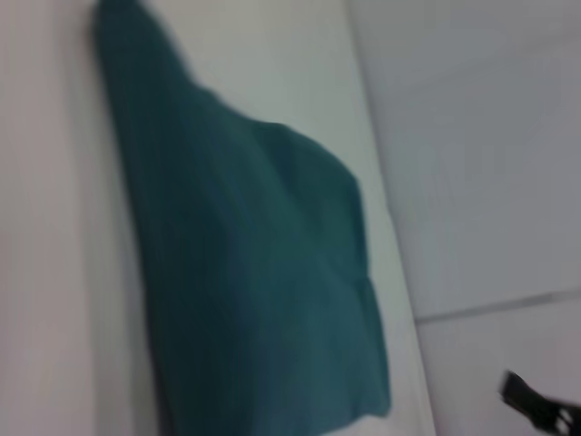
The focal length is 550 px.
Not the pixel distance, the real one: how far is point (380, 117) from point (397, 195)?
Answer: Looks like 150 millimeters.
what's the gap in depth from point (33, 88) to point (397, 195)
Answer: Point (397, 195) is farther by 708 millimeters.
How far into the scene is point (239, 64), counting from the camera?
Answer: Estimated at 451 millimeters.
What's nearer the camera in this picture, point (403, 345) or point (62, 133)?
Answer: Point (62, 133), I think.
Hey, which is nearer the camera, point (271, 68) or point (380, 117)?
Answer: Point (271, 68) sits closer.
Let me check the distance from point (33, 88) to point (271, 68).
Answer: approx 330 millimeters
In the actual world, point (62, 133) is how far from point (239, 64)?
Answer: About 244 millimeters apart.
